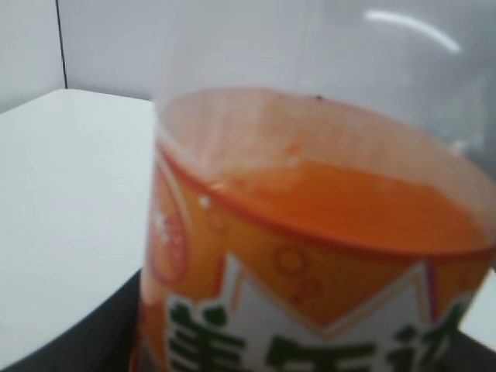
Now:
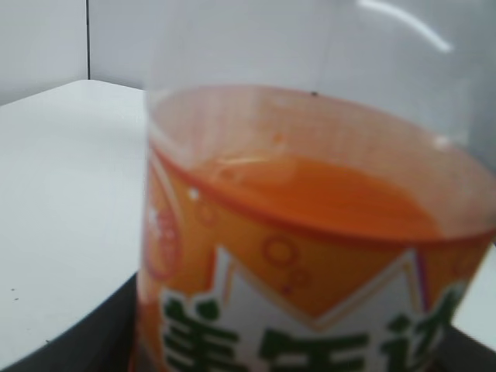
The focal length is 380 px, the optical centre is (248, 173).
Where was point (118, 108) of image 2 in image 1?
[102, 120]
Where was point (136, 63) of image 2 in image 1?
[116, 72]
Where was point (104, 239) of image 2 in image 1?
[92, 264]
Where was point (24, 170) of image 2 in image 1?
[9, 196]
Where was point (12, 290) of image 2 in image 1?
[4, 325]
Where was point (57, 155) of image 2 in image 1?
[42, 176]
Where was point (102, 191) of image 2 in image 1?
[89, 212]
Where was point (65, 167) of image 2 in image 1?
[50, 189]
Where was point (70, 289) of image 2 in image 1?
[61, 319]
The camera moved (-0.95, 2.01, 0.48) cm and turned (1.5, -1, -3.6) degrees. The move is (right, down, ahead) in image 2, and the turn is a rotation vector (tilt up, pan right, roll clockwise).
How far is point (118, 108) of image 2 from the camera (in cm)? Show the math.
Same point in image 1: (102, 120)
Lens distortion: small
Without the rotation = (102, 120) rotated by (-1.5, 1, 3.6) degrees = (113, 122)
Parallax in y = 122 - 108 = 14 px
Pixels from centre = 122 - 173 = -51 px
Depth = (focal length · move down - pixels from centre · move ahead) / parallax = (380 · 2.01 - (-51) · 0.48) / 14 = (763.8 - (-24.48)) / 14 = 788.28 / 14 = 56.3 cm
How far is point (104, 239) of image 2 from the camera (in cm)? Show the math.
Same point in image 1: (92, 264)
Lens distortion: small
Without the rotation = (92, 264) rotated by (-1.5, 1, 3.6) degrees = (93, 264)
Parallax in y = 264 - 239 = 25 px
Pixels from centre = 264 - 173 = 91 px
Depth = (focal length · move down - pixels from centre · move ahead) / parallax = (380 · 2.01 - 91 · 0.48) / 25 = (763.8 - 43.68) / 25 = 720.12 / 25 = 28.8 cm
